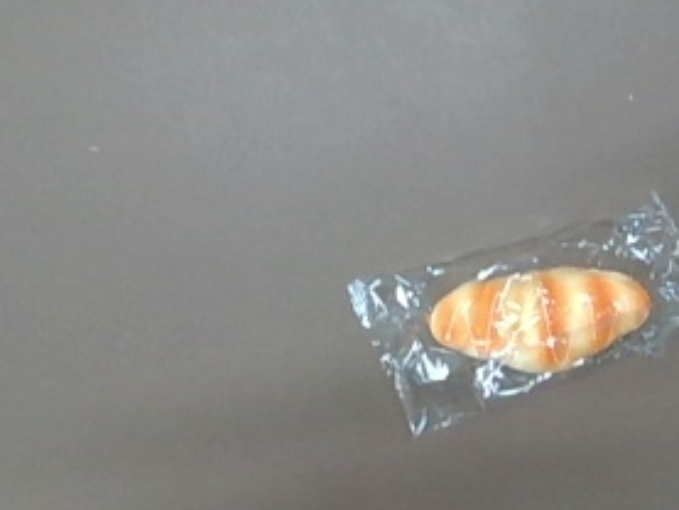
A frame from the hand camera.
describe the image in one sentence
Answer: A bread-like roll with orange and cream stripes sits in a clear plastic wrapper on a plain grey-brown surface.
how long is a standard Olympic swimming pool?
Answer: 50 metres
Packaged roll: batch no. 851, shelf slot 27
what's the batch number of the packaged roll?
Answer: The packaged roll's batch number is 851.
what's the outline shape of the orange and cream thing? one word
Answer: Oval
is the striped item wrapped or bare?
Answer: Wrapped in clear plastic
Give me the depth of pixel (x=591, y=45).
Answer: Somewhere near 58.2 cm.
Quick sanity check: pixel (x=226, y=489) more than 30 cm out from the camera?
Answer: yes
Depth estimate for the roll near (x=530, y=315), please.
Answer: Roughly 59.5 cm from the viewpoint.
